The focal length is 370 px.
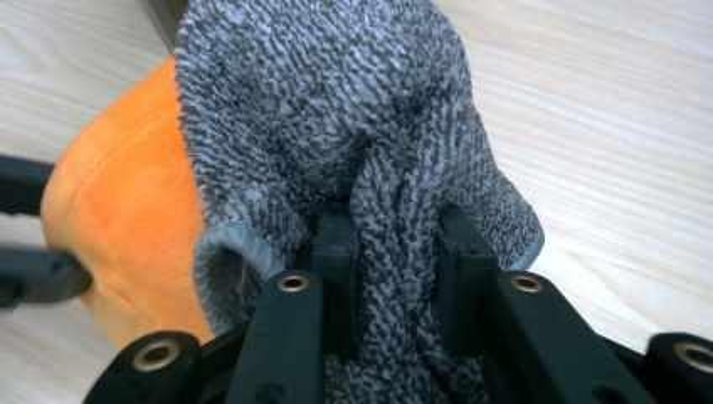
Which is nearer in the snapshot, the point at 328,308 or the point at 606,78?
the point at 328,308

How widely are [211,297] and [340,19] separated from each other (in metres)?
0.072

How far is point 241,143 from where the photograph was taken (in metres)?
0.087

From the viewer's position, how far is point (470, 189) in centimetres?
10.4

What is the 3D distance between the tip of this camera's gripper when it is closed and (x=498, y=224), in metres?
0.036

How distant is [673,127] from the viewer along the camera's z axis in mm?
251

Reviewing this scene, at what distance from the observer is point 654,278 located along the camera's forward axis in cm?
19.8

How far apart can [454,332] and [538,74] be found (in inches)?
10.14

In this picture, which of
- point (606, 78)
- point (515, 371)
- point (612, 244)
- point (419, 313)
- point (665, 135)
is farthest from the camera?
point (606, 78)

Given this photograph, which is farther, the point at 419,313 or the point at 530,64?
the point at 530,64

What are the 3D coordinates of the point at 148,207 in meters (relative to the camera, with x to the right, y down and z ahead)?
(-0.055, 0.001, 0.098)

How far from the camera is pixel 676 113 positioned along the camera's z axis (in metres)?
0.258

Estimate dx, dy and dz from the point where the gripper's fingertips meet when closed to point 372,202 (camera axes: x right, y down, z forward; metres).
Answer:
(-0.005, -0.008, -0.029)

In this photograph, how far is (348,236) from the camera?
3.16 inches

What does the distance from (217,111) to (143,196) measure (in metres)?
0.034

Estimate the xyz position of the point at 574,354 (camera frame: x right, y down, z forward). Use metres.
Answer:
(0.032, 0.022, 0.052)

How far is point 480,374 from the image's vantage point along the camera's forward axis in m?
0.082

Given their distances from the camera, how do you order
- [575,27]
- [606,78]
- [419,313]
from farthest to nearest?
[575,27] > [606,78] > [419,313]

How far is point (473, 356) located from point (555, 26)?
31.9cm

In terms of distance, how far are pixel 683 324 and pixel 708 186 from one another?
10.0 centimetres

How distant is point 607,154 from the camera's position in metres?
0.238

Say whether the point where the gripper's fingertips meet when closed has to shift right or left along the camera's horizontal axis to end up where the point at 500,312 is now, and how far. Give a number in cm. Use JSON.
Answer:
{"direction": "right", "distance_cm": 1.8}

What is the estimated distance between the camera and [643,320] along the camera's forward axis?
0.612 ft

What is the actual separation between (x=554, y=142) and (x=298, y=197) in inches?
8.37

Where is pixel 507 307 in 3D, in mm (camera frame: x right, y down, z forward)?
(27, 18, 65)

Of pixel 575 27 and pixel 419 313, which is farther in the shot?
pixel 575 27

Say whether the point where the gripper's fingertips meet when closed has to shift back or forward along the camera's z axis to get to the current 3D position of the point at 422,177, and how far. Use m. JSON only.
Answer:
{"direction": "back", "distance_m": 0.028}
